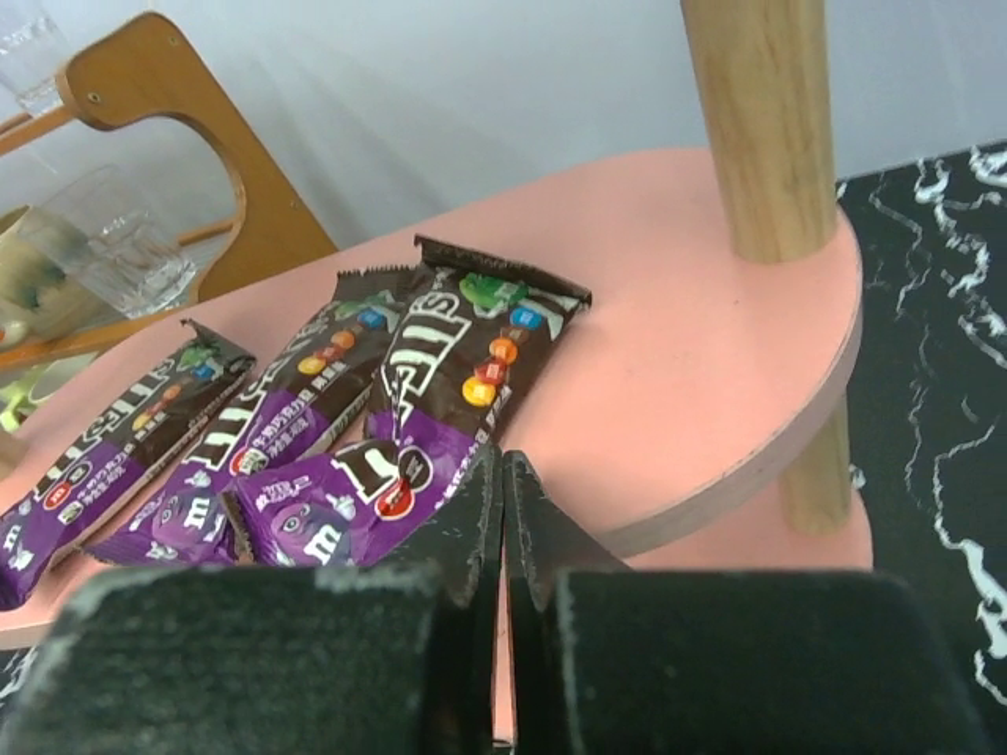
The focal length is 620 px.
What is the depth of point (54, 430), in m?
0.298
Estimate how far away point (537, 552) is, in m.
0.084
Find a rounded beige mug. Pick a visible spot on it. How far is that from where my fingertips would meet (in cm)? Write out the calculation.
Where the fingertips would meet: pixel (502, 464), depth ≈ 14.9 cm
Rounded beige mug: pixel (43, 305), depth ≈ 47.3 cm
Ahead = object depth - fingertip depth = 47.3 - 14.9 = 32.4 cm
Right of the fingertips ≈ -36.1 cm
Down from the fingertips ≈ -8.0 cm
Straight-line distance = √(ahead² + right² + down²) = √(32.4² + (-36.1)² + (-8.0)²) = 49.2 cm
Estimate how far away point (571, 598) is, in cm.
3.4
